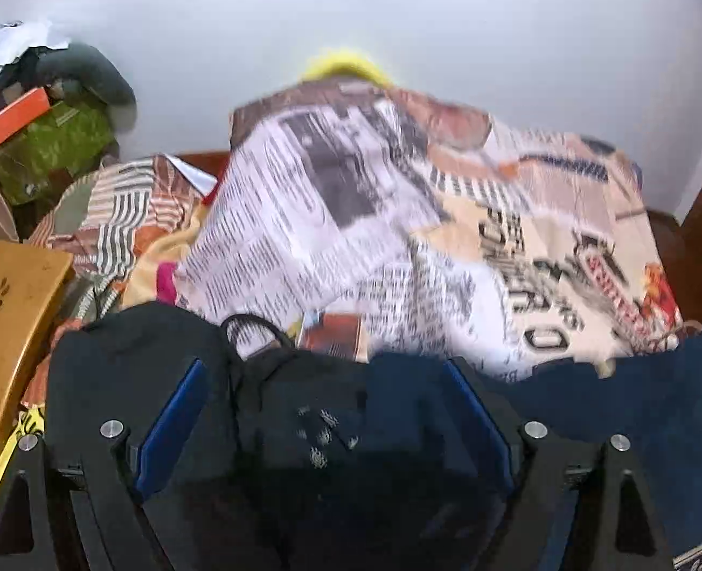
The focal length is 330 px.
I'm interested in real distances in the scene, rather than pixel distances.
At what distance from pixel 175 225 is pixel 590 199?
733 mm

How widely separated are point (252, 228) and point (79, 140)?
3.812ft

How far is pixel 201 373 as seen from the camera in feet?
0.330

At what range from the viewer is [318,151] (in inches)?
13.50

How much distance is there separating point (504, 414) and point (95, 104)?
1.508 metres

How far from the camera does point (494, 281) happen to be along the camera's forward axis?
11.07 inches

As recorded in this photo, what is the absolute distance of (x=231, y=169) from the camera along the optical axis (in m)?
0.345

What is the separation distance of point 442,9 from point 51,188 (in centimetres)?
133.2

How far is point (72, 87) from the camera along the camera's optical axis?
688 millimetres

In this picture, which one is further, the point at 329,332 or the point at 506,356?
the point at 329,332

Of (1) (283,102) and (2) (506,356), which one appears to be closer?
(2) (506,356)

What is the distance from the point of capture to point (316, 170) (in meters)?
0.334

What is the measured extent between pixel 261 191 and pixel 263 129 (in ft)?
0.328

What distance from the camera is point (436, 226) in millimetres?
329

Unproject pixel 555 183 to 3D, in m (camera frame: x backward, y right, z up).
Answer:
(-0.401, 0.303, 0.145)

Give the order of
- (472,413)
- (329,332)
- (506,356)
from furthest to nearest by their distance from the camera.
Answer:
(329,332) → (506,356) → (472,413)

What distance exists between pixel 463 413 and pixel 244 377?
0.662 ft

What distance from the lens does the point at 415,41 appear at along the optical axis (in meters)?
0.877

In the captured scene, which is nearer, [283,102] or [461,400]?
[461,400]

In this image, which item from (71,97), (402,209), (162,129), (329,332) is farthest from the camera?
(162,129)

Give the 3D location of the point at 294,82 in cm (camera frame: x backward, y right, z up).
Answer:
(-100.3, -19.0, 71.9)

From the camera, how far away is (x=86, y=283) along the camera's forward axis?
1.473 ft

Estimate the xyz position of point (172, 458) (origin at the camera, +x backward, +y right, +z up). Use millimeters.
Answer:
(-72, -48, -48)
